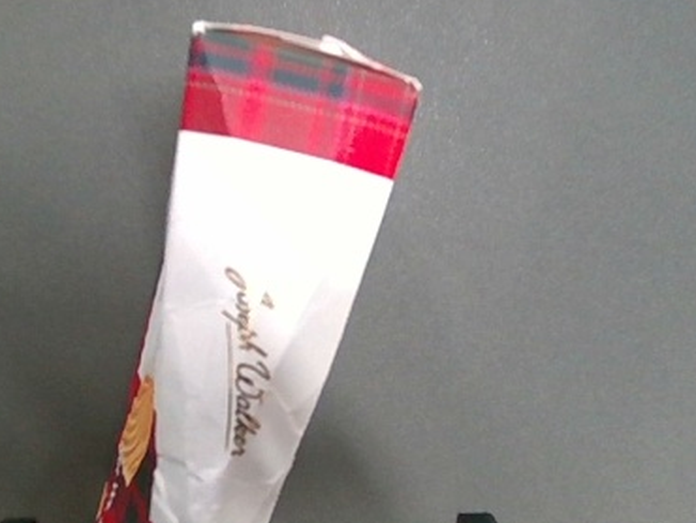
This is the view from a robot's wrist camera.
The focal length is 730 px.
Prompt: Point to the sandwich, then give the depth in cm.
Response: Sandwich not found.

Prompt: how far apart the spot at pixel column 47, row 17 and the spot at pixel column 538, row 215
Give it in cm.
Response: Approximately 16.7 centimetres.

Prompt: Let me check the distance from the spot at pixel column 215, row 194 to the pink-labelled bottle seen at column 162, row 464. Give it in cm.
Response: Not in frame.

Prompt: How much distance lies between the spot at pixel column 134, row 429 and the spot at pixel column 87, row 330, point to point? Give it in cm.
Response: Approximately 8.6 centimetres.

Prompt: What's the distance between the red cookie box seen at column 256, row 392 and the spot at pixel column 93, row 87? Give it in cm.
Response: Approximately 13.1 centimetres.

